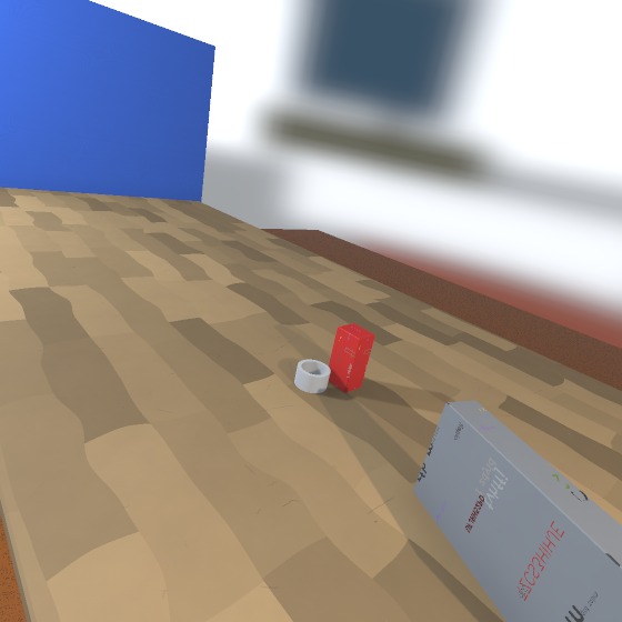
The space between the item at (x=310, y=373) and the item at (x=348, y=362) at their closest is 0.5 cm.
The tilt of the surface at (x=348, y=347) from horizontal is 90 deg.
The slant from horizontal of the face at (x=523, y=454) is 0 deg.
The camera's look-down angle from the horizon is 21 deg.
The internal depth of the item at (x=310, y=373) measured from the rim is 1.7 cm.
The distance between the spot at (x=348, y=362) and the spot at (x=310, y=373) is 4.7 cm.
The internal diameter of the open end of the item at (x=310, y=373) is 3.1 cm.
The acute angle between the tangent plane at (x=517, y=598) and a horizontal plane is 90 deg.
